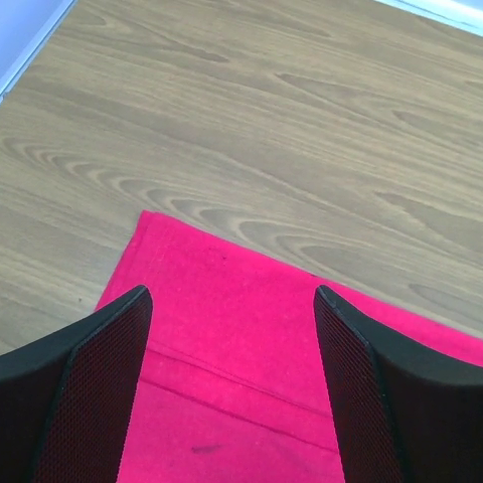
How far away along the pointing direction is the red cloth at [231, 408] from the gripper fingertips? About 1.3 cm
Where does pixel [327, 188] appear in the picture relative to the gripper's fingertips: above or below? Above
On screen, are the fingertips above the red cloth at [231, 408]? Yes
